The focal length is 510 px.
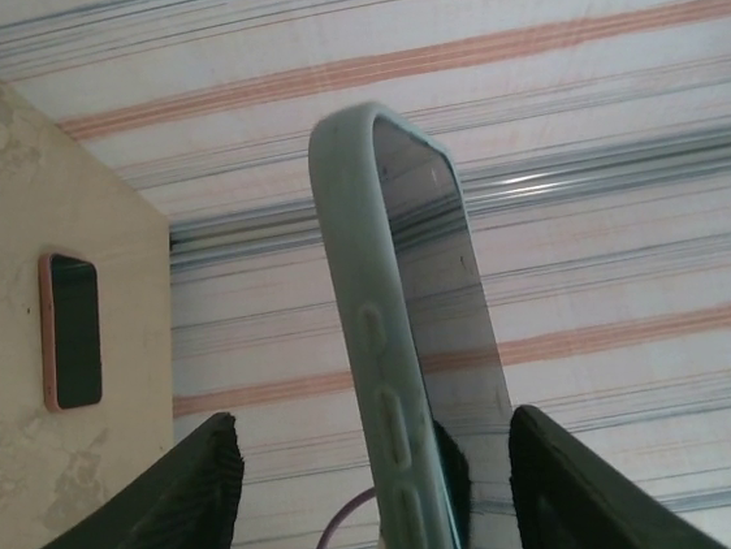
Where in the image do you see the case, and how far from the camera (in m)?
(371, 340), 0.079 m

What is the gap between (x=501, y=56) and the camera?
0.532m

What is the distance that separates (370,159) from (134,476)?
1.982 ft

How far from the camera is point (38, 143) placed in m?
0.494

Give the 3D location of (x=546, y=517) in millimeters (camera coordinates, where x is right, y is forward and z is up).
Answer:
(28, 78, -37)

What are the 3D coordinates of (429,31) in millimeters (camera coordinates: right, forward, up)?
(63, 485, 236)

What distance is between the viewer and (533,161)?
2.493ft

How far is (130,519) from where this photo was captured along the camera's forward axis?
0.063 meters

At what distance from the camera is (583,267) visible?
761 mm

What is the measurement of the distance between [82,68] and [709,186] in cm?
86.0

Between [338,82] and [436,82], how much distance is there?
0.110m

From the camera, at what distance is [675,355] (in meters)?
0.715

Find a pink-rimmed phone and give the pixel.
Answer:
[72, 331]

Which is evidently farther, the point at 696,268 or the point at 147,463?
the point at 696,268

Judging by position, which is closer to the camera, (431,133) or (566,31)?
(566,31)

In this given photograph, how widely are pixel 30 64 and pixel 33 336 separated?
0.246 metres

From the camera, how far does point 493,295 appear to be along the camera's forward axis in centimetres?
76.2

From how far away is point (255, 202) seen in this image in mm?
765

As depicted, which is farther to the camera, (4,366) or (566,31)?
(566,31)
